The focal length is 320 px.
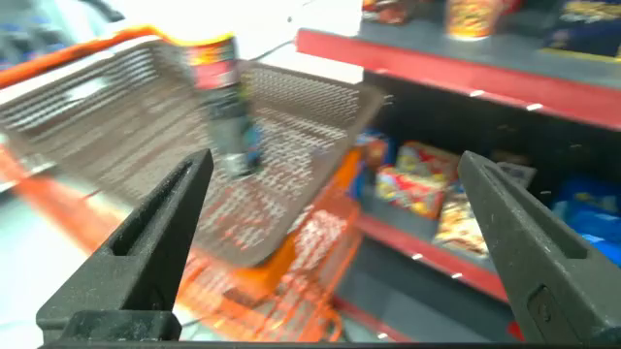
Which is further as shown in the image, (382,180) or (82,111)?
(382,180)

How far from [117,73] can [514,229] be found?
2.316 feet

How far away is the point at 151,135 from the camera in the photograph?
0.555m

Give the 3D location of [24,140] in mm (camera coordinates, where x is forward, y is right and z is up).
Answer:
(521, -471, 63)

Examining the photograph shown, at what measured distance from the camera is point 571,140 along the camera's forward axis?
63.3cm

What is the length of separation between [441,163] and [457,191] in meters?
0.127

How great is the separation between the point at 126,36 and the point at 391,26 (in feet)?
1.637

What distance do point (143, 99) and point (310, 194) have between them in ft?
1.469

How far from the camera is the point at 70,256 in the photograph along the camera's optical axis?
4.309ft

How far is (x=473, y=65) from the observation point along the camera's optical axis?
44.8 cm

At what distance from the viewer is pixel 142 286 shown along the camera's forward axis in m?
0.074

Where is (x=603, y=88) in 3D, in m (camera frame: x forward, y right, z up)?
(0.390, 0.346, 0.108)

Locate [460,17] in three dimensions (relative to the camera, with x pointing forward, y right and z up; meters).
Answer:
(0.488, 0.220, 0.242)

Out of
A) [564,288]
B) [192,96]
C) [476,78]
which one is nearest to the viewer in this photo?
[564,288]

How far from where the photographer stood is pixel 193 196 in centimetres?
10.7

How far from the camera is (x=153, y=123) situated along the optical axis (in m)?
0.572

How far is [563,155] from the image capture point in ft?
2.139

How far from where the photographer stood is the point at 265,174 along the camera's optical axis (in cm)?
49.1

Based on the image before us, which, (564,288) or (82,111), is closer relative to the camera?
(564,288)

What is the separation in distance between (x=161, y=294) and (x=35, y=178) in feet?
1.748

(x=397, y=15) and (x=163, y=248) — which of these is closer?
(x=163, y=248)

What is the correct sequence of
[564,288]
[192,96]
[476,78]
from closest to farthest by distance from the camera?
[564,288] < [476,78] < [192,96]

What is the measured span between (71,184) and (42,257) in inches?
49.06
